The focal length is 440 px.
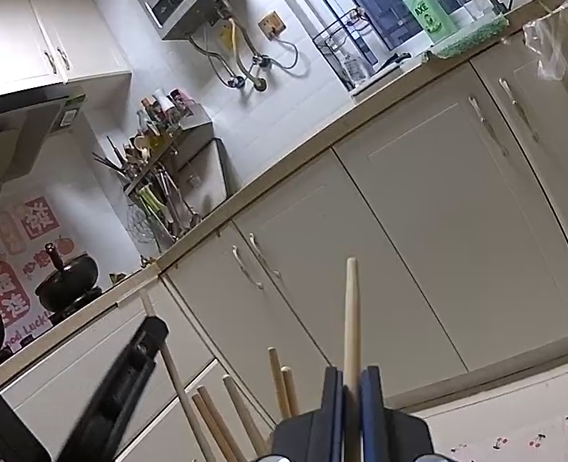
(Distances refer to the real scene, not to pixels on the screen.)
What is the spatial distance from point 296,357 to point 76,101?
1.410 metres

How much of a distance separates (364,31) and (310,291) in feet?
3.342

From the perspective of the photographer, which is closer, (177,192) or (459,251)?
(459,251)

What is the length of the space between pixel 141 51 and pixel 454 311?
1.788 meters

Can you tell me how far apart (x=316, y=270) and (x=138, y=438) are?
2.326ft

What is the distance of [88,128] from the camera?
2.040 metres

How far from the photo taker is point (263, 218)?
3.934 feet

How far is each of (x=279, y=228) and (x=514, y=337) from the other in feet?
2.219

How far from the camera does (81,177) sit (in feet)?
6.744

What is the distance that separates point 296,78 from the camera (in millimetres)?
1630

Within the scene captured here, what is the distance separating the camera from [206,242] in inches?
52.24

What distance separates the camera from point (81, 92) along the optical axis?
1749mm

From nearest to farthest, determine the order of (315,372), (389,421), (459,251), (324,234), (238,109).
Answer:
(389,421)
(459,251)
(324,234)
(315,372)
(238,109)

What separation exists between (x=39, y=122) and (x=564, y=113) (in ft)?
5.769

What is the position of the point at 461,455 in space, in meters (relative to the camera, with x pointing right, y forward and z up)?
(0.143, 0.309, -0.185)

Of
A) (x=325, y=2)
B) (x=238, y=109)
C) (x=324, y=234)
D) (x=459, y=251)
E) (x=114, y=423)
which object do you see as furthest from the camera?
(x=238, y=109)

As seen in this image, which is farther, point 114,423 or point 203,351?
point 203,351

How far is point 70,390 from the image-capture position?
3.448 feet

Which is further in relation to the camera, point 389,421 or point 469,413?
point 469,413

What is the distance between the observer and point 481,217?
36.28 inches

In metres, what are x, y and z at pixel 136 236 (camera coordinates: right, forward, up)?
(-0.730, 2.089, -0.015)

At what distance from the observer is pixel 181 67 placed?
1.847m

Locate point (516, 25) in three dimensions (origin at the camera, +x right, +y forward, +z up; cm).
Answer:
(45.0, 73.9, 43.5)
